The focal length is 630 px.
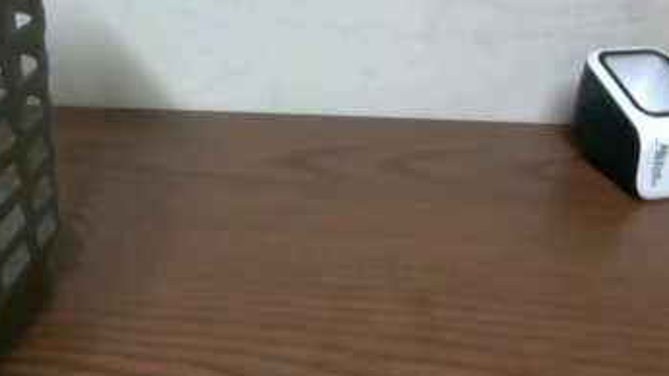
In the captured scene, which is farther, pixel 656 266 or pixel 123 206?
pixel 123 206

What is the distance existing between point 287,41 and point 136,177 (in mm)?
192

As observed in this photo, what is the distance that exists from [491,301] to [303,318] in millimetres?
116

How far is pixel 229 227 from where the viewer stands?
1.474ft

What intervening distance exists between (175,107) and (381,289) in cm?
33.5

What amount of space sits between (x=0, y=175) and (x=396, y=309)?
0.222 m

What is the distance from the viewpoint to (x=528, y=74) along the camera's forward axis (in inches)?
23.71

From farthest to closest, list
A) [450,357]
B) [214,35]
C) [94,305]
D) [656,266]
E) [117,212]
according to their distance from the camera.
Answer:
[214,35], [117,212], [656,266], [94,305], [450,357]

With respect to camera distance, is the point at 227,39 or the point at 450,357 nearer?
the point at 450,357

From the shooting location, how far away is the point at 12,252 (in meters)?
0.315

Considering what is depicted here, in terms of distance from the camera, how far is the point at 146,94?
0.625 meters

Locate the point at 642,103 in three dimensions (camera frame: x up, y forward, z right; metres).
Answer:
(0.066, 0.489, 0.243)

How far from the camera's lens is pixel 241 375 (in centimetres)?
32.7

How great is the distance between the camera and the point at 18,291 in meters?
0.328

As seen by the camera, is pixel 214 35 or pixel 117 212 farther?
pixel 214 35

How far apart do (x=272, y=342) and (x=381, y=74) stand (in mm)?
332

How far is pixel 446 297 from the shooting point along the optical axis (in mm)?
386

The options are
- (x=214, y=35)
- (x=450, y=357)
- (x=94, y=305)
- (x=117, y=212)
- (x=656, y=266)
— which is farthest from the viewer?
(x=214, y=35)

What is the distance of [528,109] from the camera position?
0.620 meters

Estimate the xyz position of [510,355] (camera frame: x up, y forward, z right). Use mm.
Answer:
(-93, 343, 98)

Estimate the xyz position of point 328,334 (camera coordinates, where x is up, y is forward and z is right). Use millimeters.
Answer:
(-83, 355, -3)

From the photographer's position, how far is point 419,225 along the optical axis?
457 millimetres

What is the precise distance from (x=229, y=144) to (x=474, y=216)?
0.228 meters
